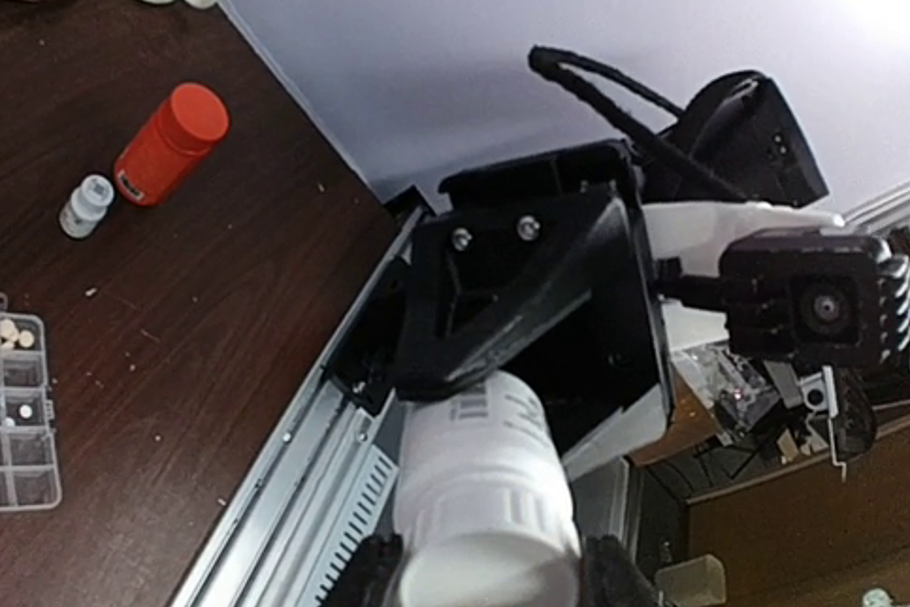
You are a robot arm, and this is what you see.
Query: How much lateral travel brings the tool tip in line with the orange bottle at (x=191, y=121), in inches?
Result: It's 8.5 inches left.
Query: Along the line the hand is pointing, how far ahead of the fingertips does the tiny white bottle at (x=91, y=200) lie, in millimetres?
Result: 300 millimetres or so.
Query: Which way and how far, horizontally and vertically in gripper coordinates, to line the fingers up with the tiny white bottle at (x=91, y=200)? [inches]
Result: Aligning the claw with the tiny white bottle at (x=91, y=200) in the gripper's frame takes 11.0 inches left and 1.9 inches down.
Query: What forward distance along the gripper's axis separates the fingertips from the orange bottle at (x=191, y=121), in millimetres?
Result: About 356 millimetres, forward only.
